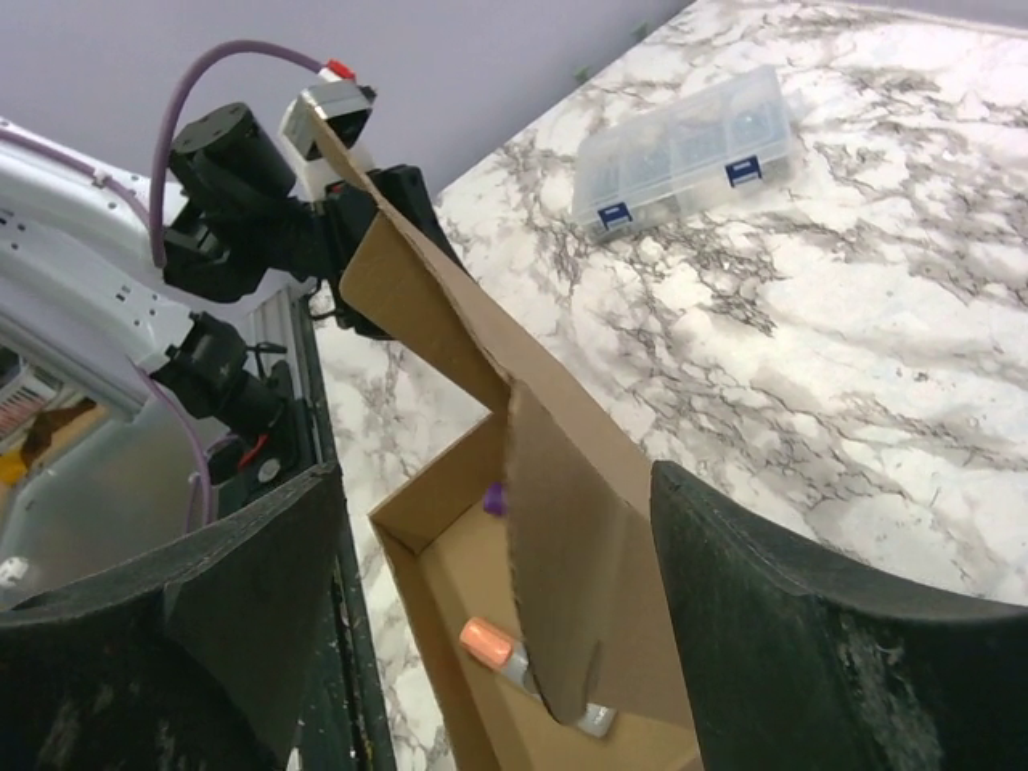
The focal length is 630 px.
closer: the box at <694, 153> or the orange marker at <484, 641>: The orange marker
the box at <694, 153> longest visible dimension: 201 mm
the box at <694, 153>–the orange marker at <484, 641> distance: 449 mm
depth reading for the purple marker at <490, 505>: 479 mm
